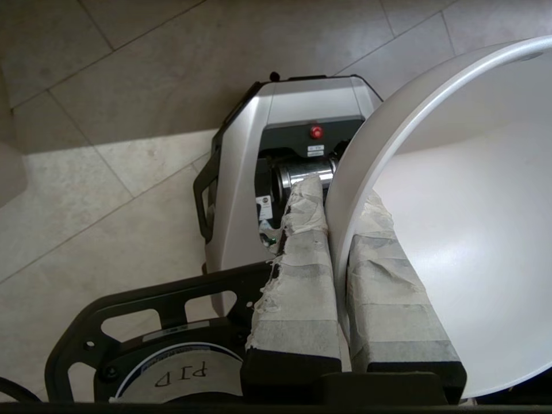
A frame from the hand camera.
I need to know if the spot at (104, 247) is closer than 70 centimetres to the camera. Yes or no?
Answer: no
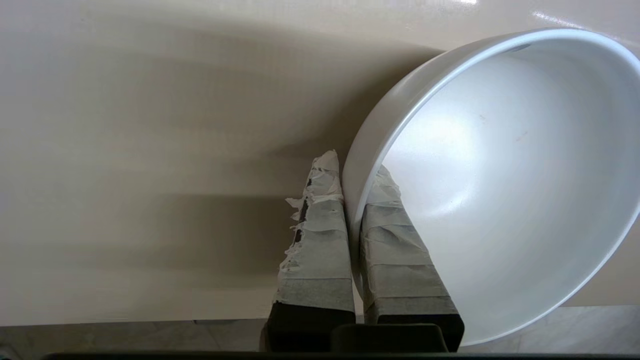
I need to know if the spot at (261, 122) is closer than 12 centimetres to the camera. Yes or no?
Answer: no
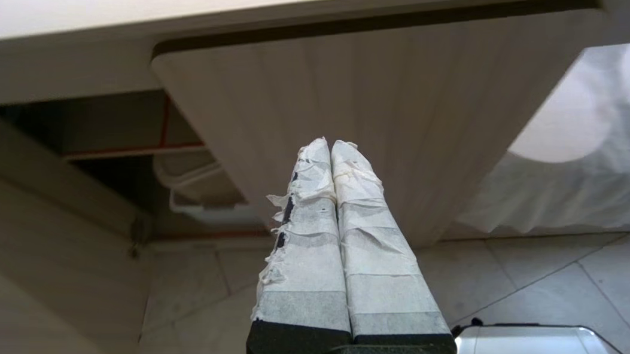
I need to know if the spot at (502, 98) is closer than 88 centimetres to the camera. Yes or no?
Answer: yes
